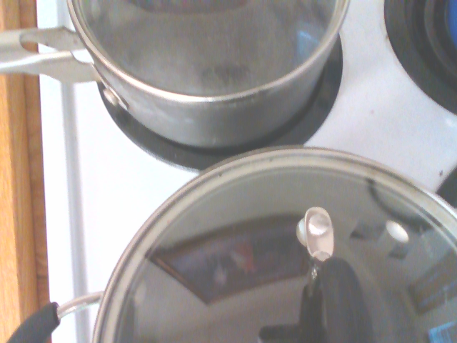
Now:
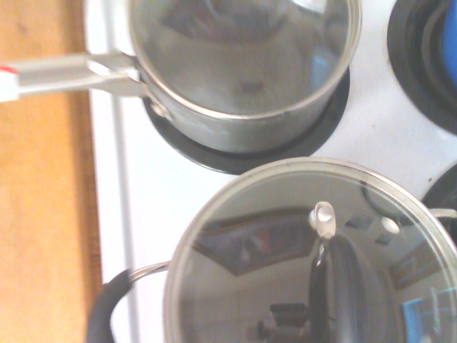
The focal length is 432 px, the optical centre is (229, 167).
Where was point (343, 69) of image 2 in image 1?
[332, 37]
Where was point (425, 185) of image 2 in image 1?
[435, 180]
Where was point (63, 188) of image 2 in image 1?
[2, 195]
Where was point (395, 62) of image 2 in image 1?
[394, 38]
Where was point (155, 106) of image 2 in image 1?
[106, 92]
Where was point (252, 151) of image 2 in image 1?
[227, 144]
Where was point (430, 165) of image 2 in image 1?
[440, 156]
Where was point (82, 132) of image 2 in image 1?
[27, 128]
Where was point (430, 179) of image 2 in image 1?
[441, 173]
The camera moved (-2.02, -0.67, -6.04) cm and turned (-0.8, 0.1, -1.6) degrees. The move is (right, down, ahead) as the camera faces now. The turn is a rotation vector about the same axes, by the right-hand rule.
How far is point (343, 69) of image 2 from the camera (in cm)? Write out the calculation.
Match in image 1: (332, 37)
Lens distortion: small
Without the rotation = (332, 37) rotated by (0.8, -0.1, 1.6) degrees = (335, 33)
Parallax in y = 33 - 69 = -36 px
Pixels from centre = 33 - 167 = -134 px
Depth = (focal length × move down - pixels from centre × move ahead) / parallax = (432 × (-0.67) - (-134) × (-6.04)) / (-36) = (-289.44 - 809.36) / (-36) = -1098.8 / (-36) = 30.5 cm
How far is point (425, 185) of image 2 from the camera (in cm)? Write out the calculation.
Match in image 1: (435, 180)
Lens distortion: small
Without the rotation = (435, 180) rotated by (0.8, -0.1, 1.6) degrees = (434, 180)
Parallax in x = 434 - 425 = 9 px, too small to triangulate
Depth by eye ≈ 39.3 cm
